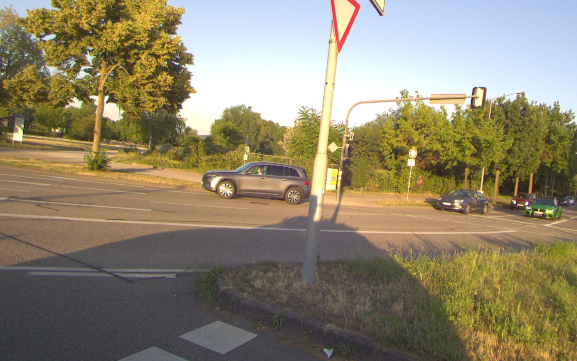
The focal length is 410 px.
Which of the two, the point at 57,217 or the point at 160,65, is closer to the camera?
the point at 57,217

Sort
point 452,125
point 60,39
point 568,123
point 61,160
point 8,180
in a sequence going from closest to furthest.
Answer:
point 8,180
point 60,39
point 61,160
point 452,125
point 568,123

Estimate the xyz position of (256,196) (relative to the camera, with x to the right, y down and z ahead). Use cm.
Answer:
(-129, 66, 1732)

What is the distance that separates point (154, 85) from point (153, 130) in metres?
30.6

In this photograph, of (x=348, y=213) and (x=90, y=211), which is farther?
(x=348, y=213)

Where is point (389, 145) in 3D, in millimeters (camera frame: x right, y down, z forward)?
(8361, -2788, 33016)

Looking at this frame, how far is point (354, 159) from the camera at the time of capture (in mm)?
32527

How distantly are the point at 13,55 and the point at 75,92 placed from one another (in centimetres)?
1090

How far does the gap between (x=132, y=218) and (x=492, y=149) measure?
28393mm

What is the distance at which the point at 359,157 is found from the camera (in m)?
32.2

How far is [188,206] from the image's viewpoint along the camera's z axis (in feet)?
42.7

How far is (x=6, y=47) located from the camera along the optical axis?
28578 mm

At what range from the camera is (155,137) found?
163 ft

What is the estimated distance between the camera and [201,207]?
13087 mm

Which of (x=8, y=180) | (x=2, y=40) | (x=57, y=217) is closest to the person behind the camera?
(x=57, y=217)

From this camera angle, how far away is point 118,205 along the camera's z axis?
11409 millimetres

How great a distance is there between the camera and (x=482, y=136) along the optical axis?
97.5 feet

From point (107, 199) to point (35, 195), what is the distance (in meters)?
1.70

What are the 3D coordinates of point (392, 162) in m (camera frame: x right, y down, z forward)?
(8.85, -1.42, 33.92)

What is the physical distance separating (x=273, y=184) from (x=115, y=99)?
9.02 meters

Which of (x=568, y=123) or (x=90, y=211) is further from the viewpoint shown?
(x=568, y=123)

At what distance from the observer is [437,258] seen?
8279 millimetres

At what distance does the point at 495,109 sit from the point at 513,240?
2826cm
